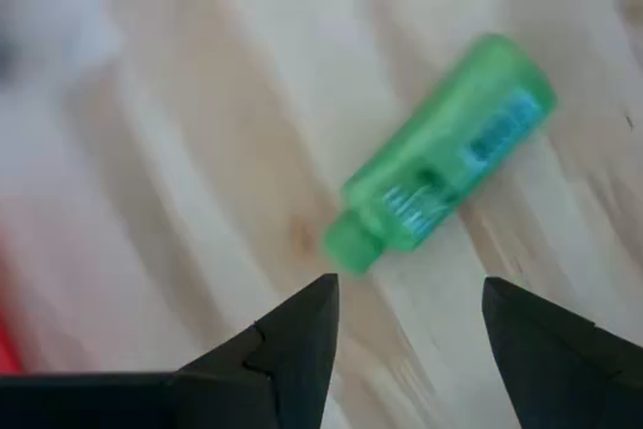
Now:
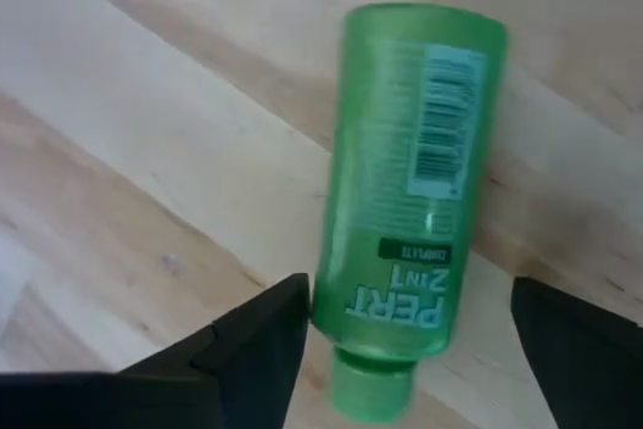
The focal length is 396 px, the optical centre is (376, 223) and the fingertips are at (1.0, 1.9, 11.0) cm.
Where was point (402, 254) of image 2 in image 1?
[434, 183]
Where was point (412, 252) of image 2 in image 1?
[439, 186]
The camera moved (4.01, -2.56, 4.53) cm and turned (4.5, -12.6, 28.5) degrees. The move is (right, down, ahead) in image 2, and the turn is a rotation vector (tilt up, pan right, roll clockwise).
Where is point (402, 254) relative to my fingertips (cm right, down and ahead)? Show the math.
In image 1: (434, 183)
Lens distortion: small
Without the rotation = (434, 183) rotated by (-4.5, 12.6, -28.5) degrees = (503, 166)
Shift in x = 503 - 402 = 101 px
Pixels from centre = 503 - 376 = 127 px
Depth = (focal length × move right - pixels from centre × move ahead) / shift = (396 × 4.01 - 127 × 4.53) / 101 = (1587.96 - 575.31) / 101 = 1012.65 / 101 = 10.0 cm
Right of the camera = (x - centre x) × depth / focal length = (402 - 376) × 10.0 / 396 = 0.7 cm
Down from the camera = (y - centre y) × depth / focal length = (254 - 223) × 10.0 / 396 = 0.8 cm
From the fingertips = (right, down, depth) - fingertips = (0.7, 0.8, 10.0) - (1.0, 1.9, 11.0) = (-0.3, -1.1, -1.0) cm
Between the fingers? maybe
